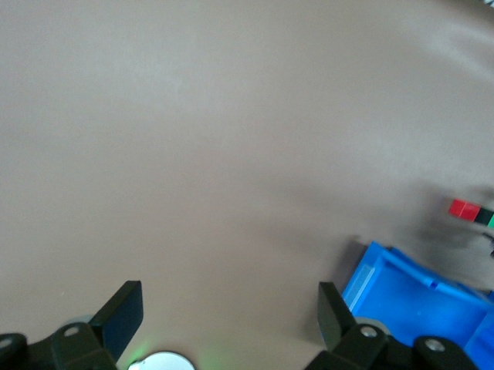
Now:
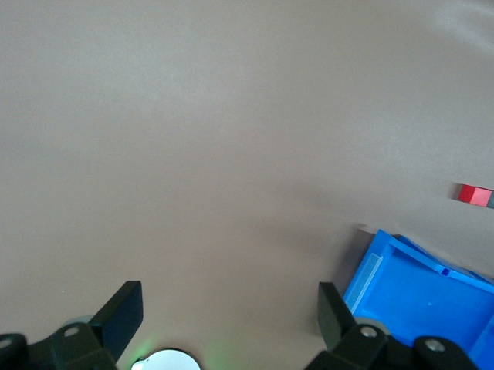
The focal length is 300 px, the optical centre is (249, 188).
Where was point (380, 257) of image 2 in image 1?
[373, 268]
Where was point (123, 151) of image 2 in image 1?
[126, 158]
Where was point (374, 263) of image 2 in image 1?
[367, 273]
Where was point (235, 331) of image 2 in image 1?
[230, 335]
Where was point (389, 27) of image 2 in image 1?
[387, 47]
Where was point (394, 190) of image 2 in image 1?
[388, 203]
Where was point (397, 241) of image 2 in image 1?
[389, 253]
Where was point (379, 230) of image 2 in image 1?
[372, 242]
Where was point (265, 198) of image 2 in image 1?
[263, 208]
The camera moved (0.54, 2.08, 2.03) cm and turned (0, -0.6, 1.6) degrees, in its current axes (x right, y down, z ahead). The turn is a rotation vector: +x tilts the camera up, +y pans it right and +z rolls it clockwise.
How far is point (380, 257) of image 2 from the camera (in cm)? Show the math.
Same point in image 1: (373, 268)
Lens distortion: small
Without the rotation = (373, 268) rotated by (0, 0.6, -1.6) degrees = (379, 265)
Parallax in y = 265 - 257 = 8 px, too small to triangulate
Estimated depth ≈ 58.1 cm
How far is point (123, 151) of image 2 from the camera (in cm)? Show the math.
Same point in image 1: (126, 158)
Lens distortion: small
Without the rotation = (126, 158) rotated by (0, 0.6, -1.6) degrees = (129, 162)
Parallax in y = 162 - 151 = 11 px
Pixels from centre = 162 - 188 = -26 px
Depth = (focal length · move down - pixels from centre · move ahead) / parallax = (300 · 2.08 - (-26) · 2.03) / 11 = (624 - (-52.78)) / 11 = 676.78 / 11 = 61.5 cm
